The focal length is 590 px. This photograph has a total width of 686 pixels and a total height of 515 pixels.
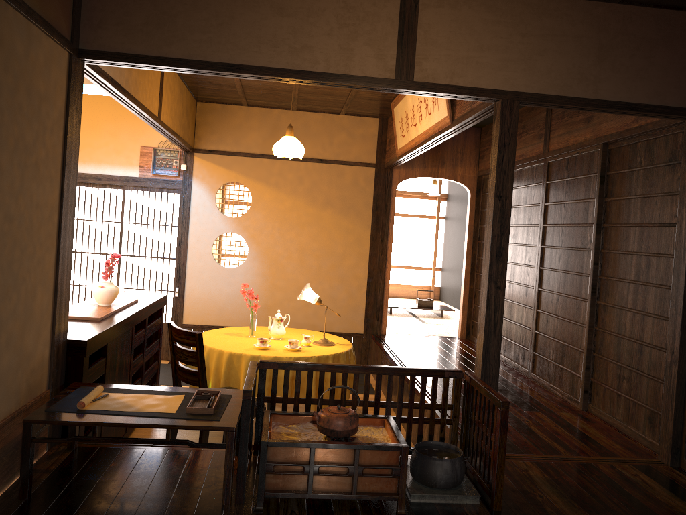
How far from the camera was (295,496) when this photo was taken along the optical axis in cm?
254

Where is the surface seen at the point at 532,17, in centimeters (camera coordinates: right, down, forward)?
(105, -123, 328)

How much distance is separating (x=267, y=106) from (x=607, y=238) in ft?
13.5

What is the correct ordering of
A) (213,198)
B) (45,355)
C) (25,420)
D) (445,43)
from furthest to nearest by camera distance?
(213,198)
(445,43)
(45,355)
(25,420)

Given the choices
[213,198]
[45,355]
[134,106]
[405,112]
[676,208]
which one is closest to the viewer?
[45,355]

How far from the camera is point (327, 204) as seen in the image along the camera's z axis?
7.09 m

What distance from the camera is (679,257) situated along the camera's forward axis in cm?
345

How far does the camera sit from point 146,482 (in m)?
2.72

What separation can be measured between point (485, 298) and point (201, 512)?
1.80 m

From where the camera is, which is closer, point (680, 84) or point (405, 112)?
point (680, 84)

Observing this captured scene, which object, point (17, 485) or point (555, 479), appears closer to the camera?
point (17, 485)

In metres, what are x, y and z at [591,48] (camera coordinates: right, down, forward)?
(1.39, -1.07, 3.32)

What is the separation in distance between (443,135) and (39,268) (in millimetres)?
2967

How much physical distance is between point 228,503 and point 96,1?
2535 mm

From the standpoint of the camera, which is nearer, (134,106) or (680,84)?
(680,84)

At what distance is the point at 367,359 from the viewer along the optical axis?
282 inches

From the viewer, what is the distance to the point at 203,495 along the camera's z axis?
8.65 feet

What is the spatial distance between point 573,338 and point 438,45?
267 cm

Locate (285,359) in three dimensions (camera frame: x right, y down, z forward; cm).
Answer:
(-42, 88, 440)

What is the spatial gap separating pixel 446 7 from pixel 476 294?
14.9 feet

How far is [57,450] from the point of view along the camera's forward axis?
9.87 ft

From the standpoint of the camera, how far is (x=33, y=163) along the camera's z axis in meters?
2.64

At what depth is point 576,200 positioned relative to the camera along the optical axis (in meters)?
4.75
